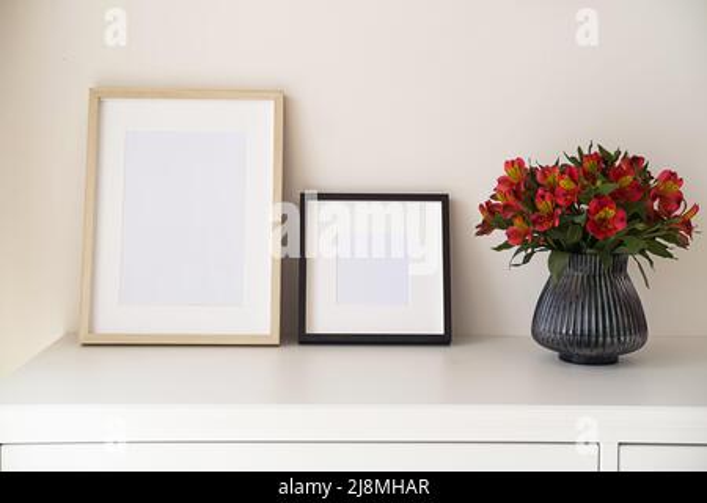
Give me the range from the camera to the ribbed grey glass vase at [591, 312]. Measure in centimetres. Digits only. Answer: 180.0
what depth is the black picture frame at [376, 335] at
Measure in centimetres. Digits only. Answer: 196.2
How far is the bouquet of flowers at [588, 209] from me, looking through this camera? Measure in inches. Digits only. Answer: 69.1
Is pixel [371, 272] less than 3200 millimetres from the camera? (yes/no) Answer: Yes
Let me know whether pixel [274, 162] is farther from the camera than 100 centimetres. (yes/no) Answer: Yes
